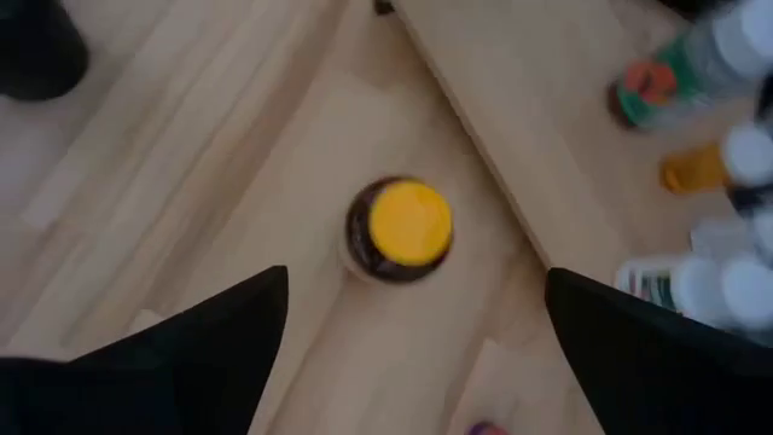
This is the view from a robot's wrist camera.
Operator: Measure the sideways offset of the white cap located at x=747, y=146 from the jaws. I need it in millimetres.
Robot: right 264 millimetres
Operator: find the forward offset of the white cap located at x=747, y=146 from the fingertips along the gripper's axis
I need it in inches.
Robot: about 8.0 inches
